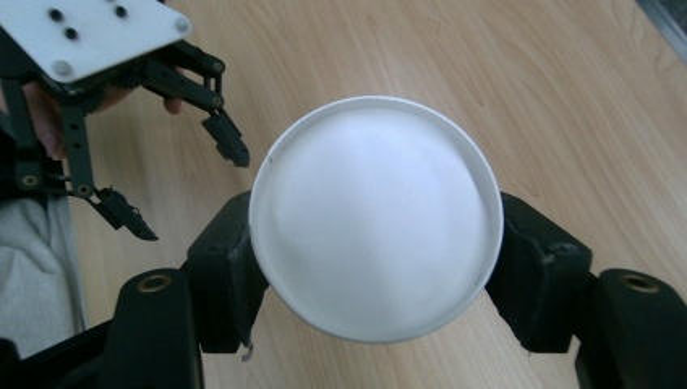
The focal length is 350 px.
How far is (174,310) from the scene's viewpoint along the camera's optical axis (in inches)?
2.37

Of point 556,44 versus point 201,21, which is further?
point 201,21

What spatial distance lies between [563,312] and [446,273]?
0.95 inches

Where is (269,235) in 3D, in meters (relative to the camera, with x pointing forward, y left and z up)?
(0.079, 0.016, -0.009)

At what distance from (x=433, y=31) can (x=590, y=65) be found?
15.5 centimetres

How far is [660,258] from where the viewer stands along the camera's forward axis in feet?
0.947

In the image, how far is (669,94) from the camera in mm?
325

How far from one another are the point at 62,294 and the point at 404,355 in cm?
30.0

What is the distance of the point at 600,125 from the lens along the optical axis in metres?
0.322

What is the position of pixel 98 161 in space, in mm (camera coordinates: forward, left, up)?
(349, 244, 33)

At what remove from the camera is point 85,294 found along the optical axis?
315 millimetres

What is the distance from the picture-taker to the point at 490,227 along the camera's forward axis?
78 mm

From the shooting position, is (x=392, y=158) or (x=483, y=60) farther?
(x=483, y=60)

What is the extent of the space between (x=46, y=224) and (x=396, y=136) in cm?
41.2

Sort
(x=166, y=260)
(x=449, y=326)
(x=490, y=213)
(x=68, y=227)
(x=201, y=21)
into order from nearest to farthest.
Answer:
1. (x=490, y=213)
2. (x=449, y=326)
3. (x=166, y=260)
4. (x=68, y=227)
5. (x=201, y=21)

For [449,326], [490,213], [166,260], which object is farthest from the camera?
[166,260]

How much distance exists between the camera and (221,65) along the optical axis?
0.228m

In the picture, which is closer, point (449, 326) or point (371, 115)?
point (371, 115)

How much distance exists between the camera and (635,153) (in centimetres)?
31.3

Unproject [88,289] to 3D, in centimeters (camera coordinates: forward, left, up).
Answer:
(31.6, 23.0, -8.6)

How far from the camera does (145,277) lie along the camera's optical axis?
0.068 meters

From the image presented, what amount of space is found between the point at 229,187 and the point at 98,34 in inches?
7.15
